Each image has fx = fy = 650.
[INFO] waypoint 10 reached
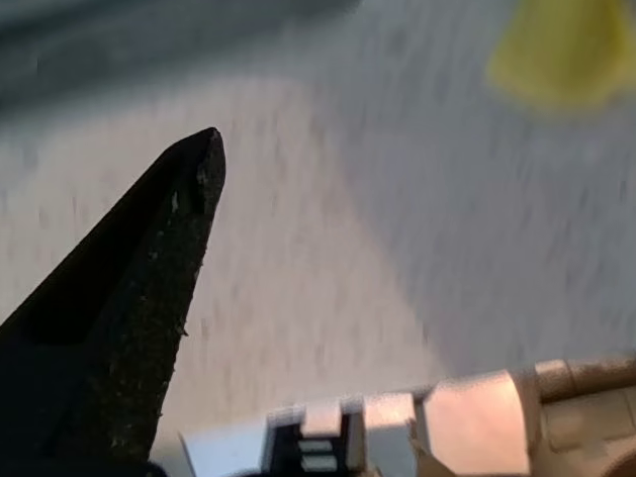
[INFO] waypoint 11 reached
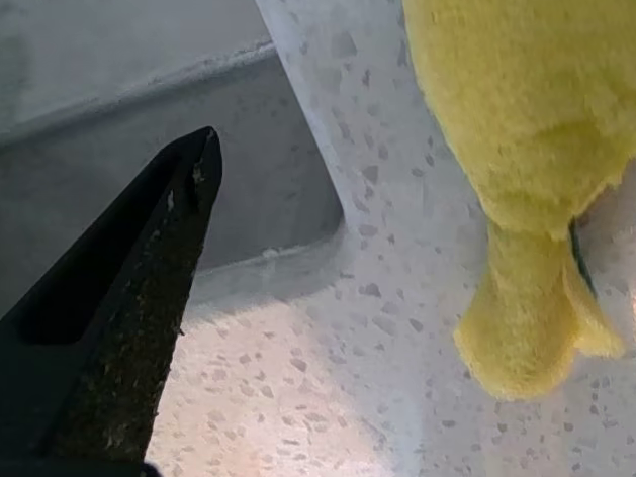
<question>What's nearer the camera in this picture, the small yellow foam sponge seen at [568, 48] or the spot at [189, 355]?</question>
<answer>small yellow foam sponge seen at [568, 48]</answer>
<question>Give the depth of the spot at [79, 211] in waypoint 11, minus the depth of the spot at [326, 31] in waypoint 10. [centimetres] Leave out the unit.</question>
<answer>23.4</answer>
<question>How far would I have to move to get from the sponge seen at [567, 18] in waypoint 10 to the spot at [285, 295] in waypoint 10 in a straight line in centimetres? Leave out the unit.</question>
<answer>10.1</answer>
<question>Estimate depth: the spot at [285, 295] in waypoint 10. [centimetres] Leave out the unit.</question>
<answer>17.6</answer>
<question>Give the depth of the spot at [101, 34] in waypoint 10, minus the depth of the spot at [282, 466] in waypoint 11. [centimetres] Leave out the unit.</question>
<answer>17.2</answer>
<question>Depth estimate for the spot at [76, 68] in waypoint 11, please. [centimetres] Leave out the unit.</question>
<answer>35.3</answer>
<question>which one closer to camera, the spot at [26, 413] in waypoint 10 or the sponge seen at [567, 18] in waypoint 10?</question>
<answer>spot at [26, 413] in waypoint 10</answer>
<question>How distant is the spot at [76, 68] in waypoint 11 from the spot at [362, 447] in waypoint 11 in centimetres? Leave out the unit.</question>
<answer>26.6</answer>
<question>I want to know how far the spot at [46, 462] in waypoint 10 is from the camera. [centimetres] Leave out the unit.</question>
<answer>6.6</answer>
